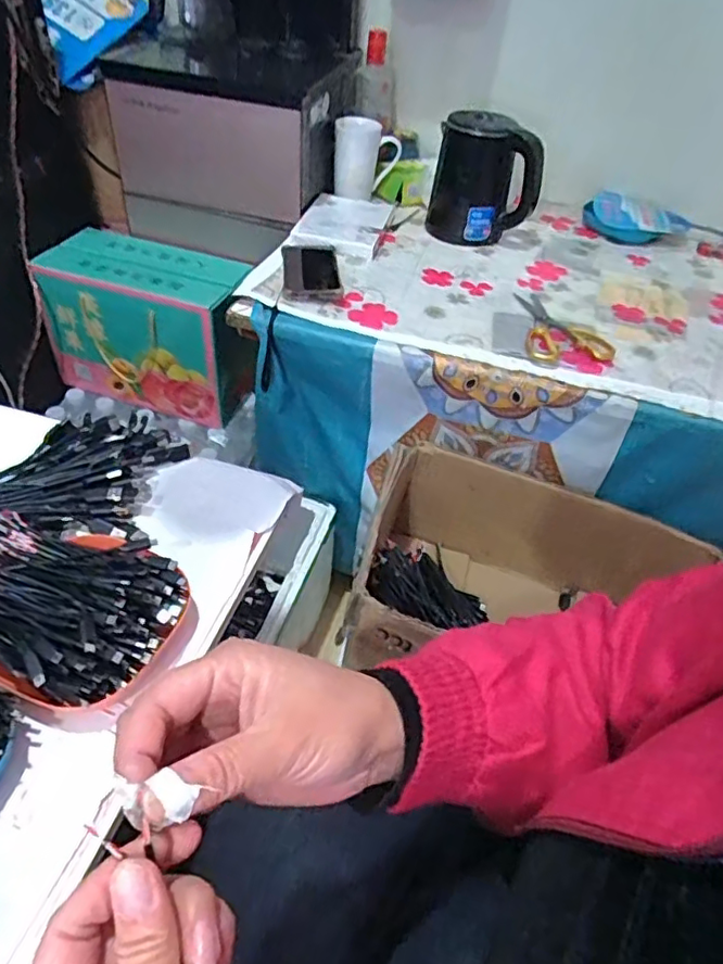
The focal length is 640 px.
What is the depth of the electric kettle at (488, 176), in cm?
101.7
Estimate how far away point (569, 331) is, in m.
0.852
